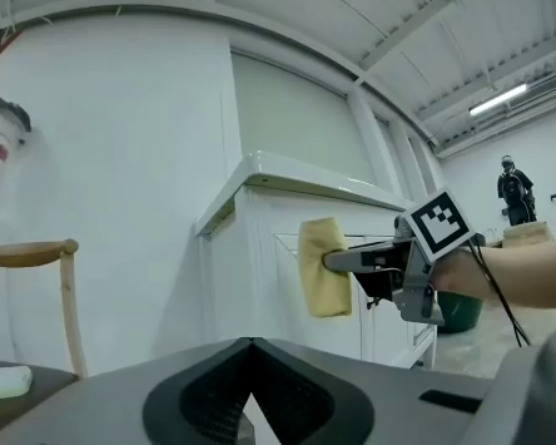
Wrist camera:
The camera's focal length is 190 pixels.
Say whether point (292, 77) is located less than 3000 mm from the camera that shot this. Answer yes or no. Yes
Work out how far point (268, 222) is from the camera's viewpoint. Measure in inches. 13.4 in
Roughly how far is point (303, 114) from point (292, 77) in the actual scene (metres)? 0.599 m
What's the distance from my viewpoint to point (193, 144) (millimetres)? 835 mm
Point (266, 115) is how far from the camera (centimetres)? 133.6 cm
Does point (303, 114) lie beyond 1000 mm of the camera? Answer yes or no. Yes
